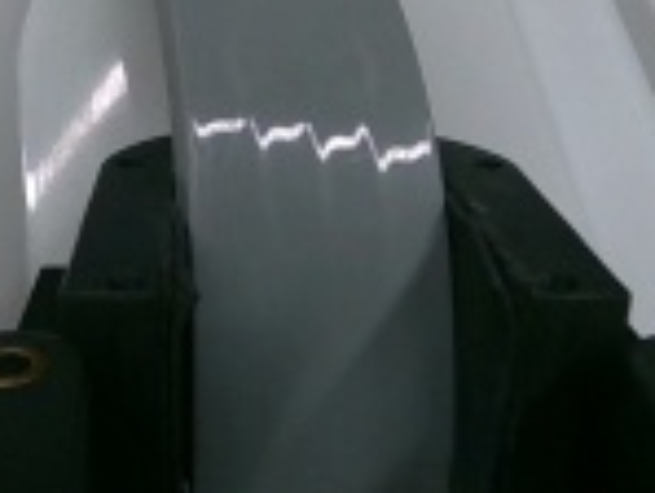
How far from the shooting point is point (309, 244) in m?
0.081

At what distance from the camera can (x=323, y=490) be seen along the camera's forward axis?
0.259ft

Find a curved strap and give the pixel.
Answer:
(287, 151)

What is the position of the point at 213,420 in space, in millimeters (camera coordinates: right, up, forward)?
(-9, -14, 77)

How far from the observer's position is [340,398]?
0.261 ft

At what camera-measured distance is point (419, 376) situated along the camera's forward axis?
8.2cm

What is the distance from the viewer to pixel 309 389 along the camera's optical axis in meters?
0.079

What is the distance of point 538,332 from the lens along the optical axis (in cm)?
7.3

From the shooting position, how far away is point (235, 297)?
0.257 feet

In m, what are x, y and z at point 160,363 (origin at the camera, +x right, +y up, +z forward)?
(-0.013, -0.009, 0.072)

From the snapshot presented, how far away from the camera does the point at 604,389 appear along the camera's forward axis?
75 millimetres

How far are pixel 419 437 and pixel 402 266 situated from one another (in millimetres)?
14
